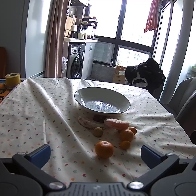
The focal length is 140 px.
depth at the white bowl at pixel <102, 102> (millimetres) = 537
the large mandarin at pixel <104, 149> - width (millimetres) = 44
